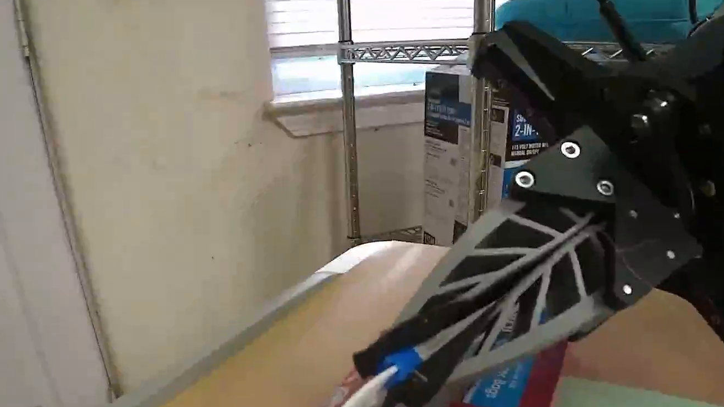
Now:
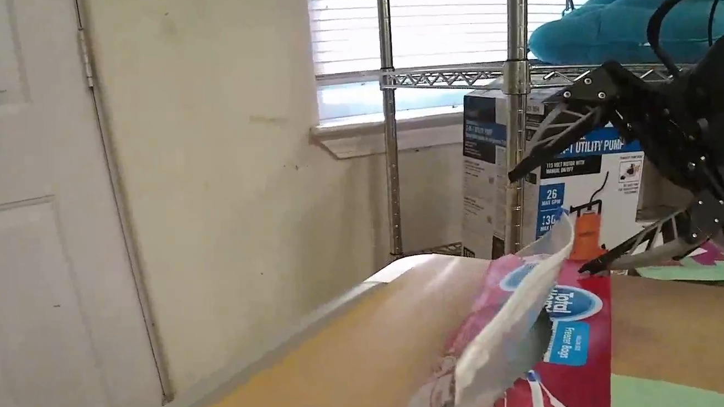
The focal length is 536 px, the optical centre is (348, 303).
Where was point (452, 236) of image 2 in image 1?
[412, 220]
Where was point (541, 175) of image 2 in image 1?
[505, 157]
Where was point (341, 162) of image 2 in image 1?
[297, 140]
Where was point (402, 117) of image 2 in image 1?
[361, 94]
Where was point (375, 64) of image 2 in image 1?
[333, 37]
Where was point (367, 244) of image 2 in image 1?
[324, 227]
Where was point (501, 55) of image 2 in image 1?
[466, 31]
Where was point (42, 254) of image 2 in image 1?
out of view
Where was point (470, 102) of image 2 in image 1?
[433, 78]
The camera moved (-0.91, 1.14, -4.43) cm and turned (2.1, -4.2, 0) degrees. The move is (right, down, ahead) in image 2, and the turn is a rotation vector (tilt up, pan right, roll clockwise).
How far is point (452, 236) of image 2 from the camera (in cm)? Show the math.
Match in image 1: (412, 220)
Lens distortion: small
Without the rotation = (412, 220) rotated by (-2.1, 4.2, 0) degrees = (452, 239)
Shift in y = 239 - 236 = 3 px, too small to triangulate
Depth ≈ 127.5 cm
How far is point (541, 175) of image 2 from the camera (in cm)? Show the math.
Match in image 1: (505, 157)
Lens distortion: small
Without the rotation = (505, 157) rotated by (-2.1, 4.2, 0) degrees = (547, 175)
Shift in x = 547 - 541 = 6 px, too small to triangulate
Depth ≈ 76.0 cm
